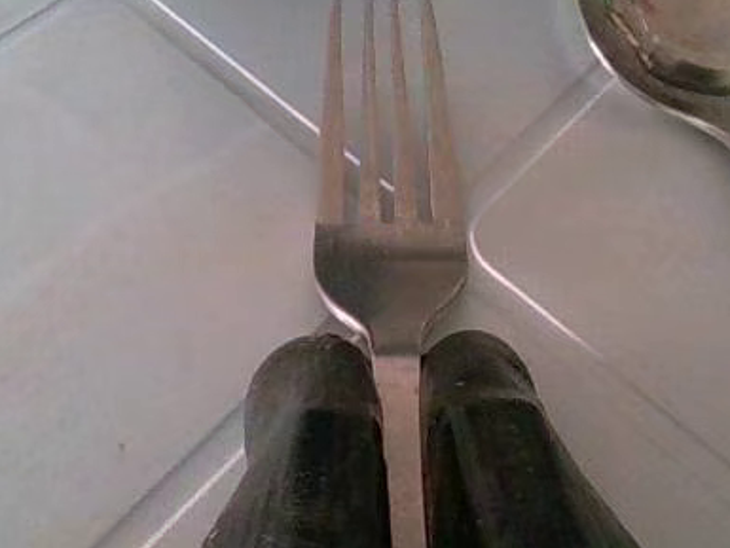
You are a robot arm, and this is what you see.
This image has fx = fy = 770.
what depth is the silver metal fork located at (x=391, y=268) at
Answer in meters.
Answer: ~0.12 meters
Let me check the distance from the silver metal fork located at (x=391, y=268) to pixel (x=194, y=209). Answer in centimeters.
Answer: ~4 centimeters
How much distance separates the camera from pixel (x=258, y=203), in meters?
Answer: ~0.13 meters
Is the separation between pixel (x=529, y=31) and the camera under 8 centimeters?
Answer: Nope
